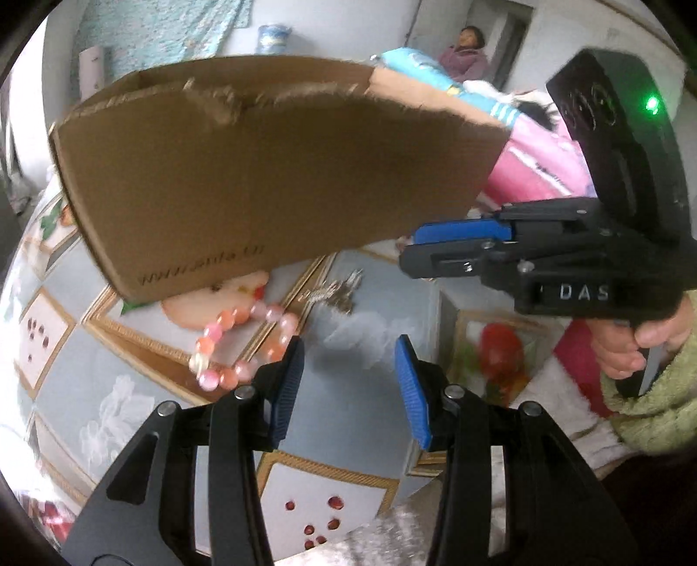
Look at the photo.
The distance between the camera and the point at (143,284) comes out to 113 millimetres.
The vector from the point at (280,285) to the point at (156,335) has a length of 81 millimetres.
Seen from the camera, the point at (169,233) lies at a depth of 103 millimetres.
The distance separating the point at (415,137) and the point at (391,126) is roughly 20 millimetres.
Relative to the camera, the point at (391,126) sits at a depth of 120 millimetres.
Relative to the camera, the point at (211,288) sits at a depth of 143 millimetres.
